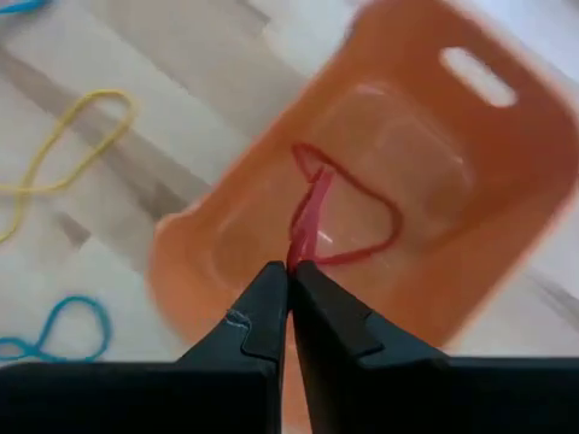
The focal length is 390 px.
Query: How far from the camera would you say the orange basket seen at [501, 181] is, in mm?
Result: About 178 mm
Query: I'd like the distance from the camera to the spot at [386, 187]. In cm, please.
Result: About 19.8 cm
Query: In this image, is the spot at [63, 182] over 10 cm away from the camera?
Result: Yep
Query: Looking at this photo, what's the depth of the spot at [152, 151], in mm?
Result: About 196 mm
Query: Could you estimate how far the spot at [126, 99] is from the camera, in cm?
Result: About 19.7 cm
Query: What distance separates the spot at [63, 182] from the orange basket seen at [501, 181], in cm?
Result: About 20.9 cm
